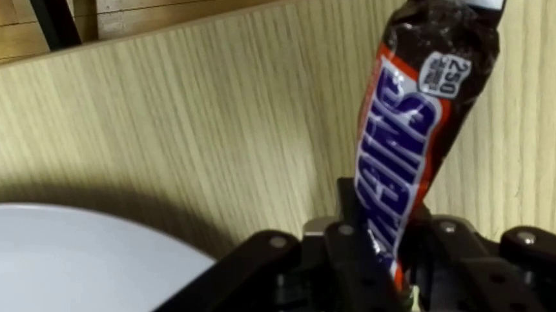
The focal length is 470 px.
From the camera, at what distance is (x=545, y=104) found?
0.187m

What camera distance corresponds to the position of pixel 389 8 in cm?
17.6

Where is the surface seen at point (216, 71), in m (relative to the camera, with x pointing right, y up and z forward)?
(-0.025, 0.034, 0.187)

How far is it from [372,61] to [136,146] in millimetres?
104

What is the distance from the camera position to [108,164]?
203 millimetres

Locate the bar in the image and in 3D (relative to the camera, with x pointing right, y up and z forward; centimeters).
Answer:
(412,119), at (3.3, 0.9, 11.4)

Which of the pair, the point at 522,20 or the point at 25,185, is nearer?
the point at 522,20

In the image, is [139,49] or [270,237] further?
[139,49]

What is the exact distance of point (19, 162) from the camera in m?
0.204

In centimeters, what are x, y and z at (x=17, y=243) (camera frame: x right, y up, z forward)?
(-11.7, -4.0, 21.4)

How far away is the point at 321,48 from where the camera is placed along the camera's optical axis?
0.182 m

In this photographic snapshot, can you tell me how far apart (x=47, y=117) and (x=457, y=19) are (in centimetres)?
16.5

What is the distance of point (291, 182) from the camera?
20.3cm

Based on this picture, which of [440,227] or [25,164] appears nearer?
[440,227]

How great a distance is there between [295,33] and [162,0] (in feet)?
2.596

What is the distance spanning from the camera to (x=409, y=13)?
0.353 feet

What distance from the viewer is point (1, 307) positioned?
228mm

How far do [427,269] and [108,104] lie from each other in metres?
0.138
